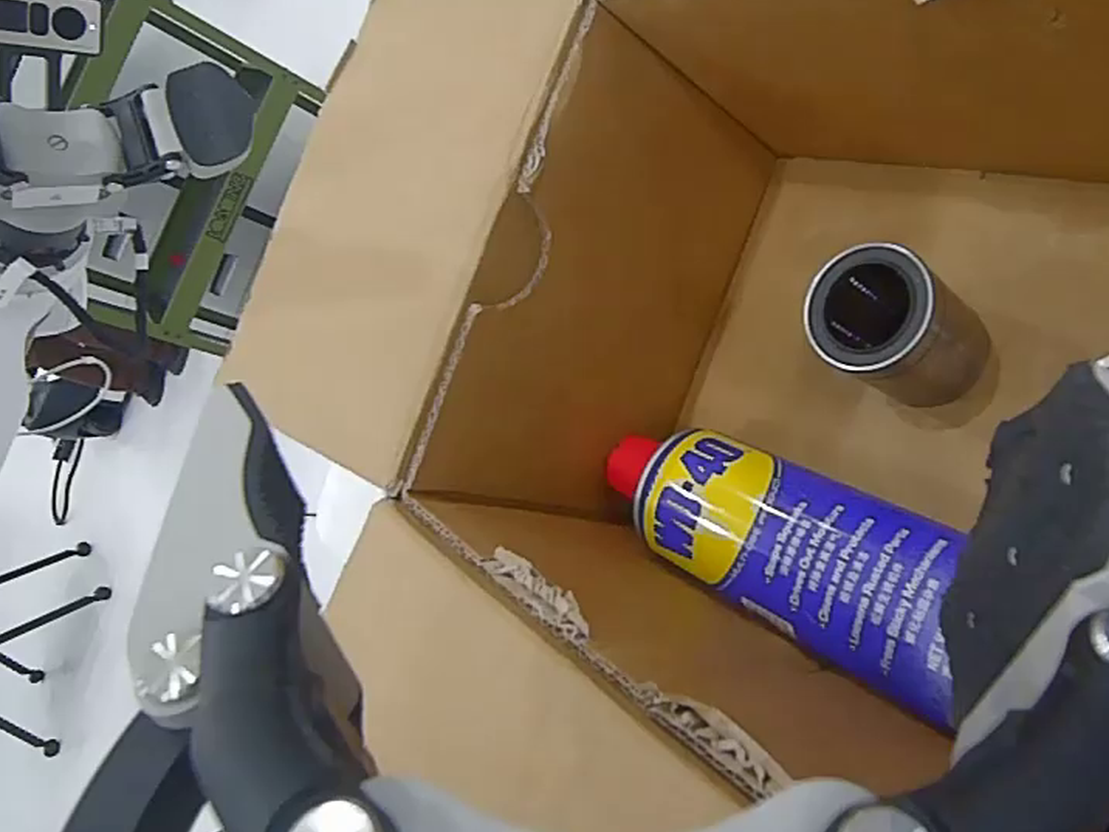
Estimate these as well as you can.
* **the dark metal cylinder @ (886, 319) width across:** 5 centimetres.
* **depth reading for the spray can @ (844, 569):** 27 centimetres.
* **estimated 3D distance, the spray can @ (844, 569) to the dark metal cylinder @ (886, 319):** 10 centimetres.
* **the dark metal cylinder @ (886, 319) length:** 8 centimetres.
